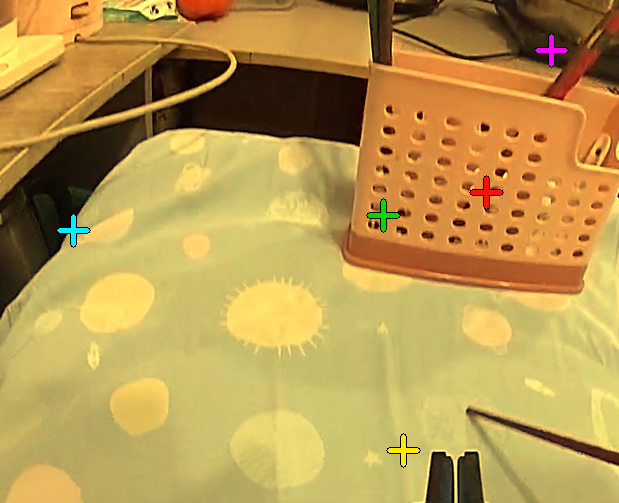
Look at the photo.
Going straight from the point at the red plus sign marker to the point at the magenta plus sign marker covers 58.8cm.
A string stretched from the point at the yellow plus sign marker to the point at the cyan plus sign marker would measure 30.9cm.
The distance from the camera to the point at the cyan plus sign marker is 41.6cm.
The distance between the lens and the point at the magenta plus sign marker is 78.2cm.
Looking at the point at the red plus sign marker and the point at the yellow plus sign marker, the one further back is the point at the red plus sign marker.
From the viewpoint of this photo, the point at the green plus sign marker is 37.1cm away.
